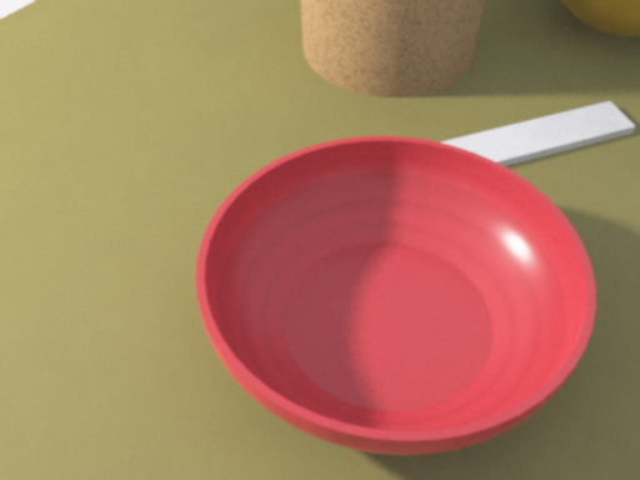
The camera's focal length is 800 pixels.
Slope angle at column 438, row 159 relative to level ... 82 deg
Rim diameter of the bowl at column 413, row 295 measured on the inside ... 120 mm
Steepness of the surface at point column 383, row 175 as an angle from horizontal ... 57 deg
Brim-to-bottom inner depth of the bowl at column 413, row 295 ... 30 mm
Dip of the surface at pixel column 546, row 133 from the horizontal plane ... 0 deg
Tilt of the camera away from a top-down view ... 43 deg
